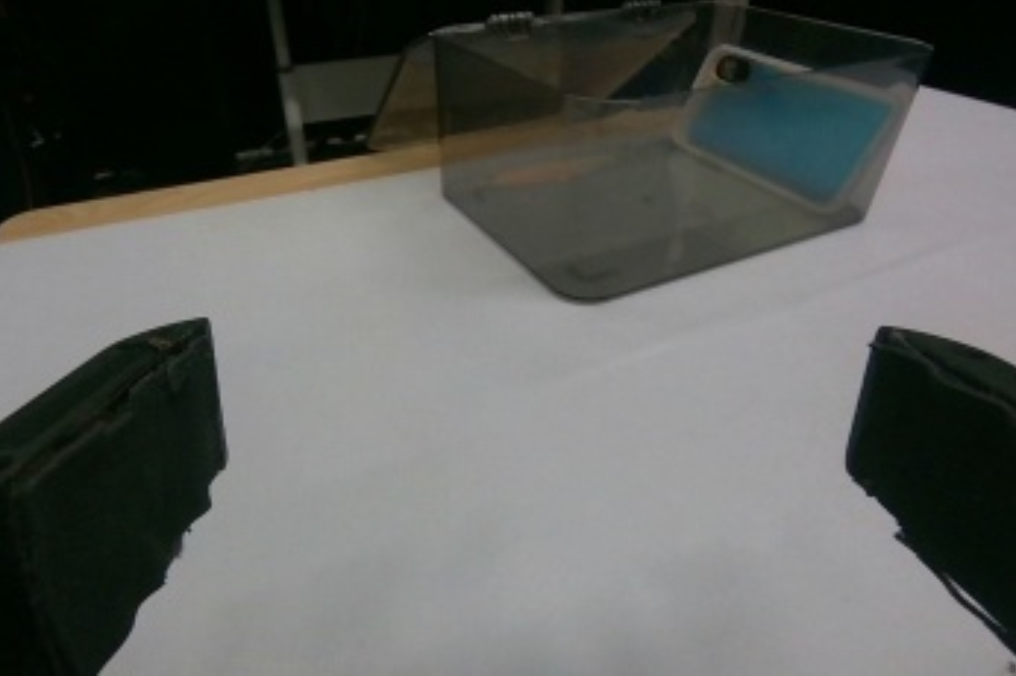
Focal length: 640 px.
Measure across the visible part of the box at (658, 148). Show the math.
True span ≈ 26.0 cm
Edge pixels: (441, 168), (900, 127)
Span in the image = √((900 - 441)² + (168 - 127)²) = 461 px
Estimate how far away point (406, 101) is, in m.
0.441
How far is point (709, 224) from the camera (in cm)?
32.0
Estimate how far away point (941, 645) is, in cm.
17.5
